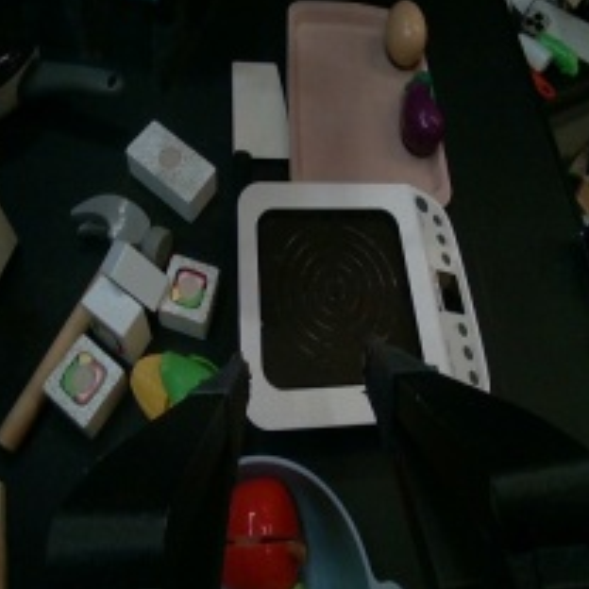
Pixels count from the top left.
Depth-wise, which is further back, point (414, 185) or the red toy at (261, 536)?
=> The farther one is point (414, 185).
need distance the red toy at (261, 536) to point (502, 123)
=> Somewhere around 39.4cm.
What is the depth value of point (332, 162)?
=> Somewhere near 41.2cm.
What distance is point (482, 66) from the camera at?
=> Estimated at 48.8cm.
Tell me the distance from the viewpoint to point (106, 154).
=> 39.8cm, roughly.
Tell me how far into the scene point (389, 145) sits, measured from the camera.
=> Roughly 42.7cm.
